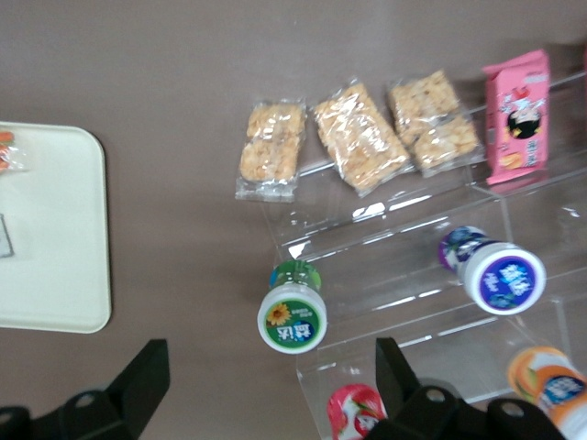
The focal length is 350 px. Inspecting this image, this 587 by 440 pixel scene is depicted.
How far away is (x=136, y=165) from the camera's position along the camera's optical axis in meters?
0.43

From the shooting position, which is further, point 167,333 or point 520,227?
point 167,333

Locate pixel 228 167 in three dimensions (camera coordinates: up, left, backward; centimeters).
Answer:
(6.4, 8.2, -42.3)

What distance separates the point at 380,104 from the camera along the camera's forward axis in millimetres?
402

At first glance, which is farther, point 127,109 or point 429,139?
point 127,109

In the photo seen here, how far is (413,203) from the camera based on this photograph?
0.42 m

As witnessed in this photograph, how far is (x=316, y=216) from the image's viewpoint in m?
0.43

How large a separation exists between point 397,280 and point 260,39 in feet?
1.07

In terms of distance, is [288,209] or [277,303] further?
[288,209]

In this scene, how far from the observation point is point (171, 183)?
0.43 metres

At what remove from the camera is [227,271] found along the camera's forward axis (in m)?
0.45

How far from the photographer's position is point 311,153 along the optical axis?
41.5cm

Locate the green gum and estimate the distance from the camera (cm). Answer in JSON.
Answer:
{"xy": [294, 307], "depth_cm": 27.6}

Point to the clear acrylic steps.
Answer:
[403, 265]

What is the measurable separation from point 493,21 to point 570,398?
1.212 feet

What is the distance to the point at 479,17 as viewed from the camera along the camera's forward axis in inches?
15.03

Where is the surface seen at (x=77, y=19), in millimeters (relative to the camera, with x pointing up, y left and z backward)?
(227, 248, -395)

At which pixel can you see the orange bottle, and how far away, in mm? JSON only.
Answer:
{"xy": [549, 387], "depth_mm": 261}

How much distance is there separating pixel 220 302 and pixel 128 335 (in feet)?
0.45

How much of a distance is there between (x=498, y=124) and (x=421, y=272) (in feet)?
0.63
